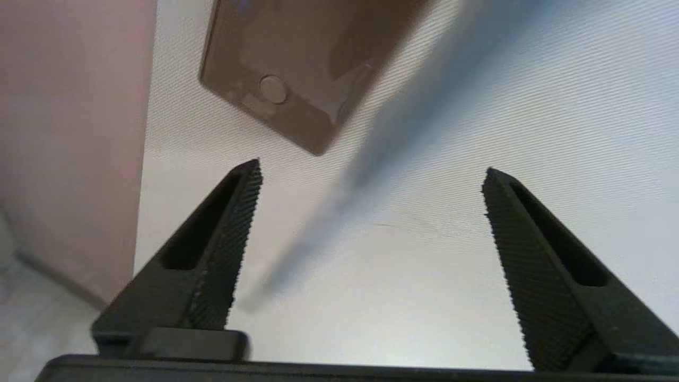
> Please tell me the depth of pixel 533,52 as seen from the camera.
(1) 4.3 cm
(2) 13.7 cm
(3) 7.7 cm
2
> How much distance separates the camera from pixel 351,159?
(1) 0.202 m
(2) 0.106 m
1
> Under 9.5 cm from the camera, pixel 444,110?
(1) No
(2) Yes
1
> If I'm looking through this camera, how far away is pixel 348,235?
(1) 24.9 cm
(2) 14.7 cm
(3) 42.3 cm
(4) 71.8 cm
1
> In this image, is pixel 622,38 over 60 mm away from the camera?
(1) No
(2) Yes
2
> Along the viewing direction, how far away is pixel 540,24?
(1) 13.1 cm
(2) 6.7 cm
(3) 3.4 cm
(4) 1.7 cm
1
